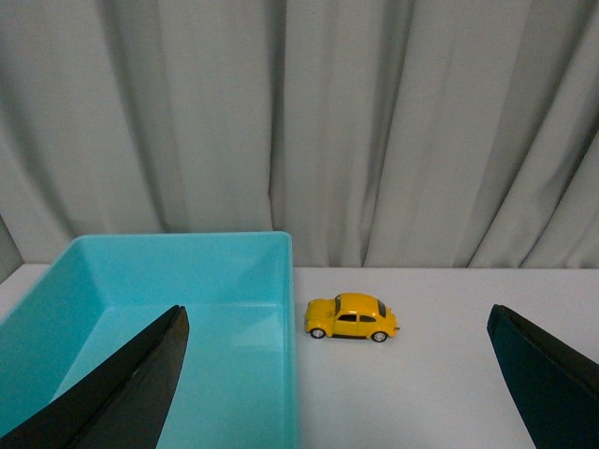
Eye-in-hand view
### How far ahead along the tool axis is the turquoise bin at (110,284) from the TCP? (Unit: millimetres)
Looks like 279 millimetres.

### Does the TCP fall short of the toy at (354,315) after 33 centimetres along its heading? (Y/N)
N

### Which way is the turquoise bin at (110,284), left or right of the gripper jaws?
Left for the turquoise bin at (110,284).

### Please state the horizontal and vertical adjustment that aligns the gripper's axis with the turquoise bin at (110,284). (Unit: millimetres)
It's 236 millimetres to the left and 213 millimetres down.

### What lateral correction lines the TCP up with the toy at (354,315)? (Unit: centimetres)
From here, 5.2 centimetres to the right.

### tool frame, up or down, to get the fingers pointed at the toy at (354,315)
In the gripper's own frame, pointing straight at the toy at (354,315) requires the gripper to move down.

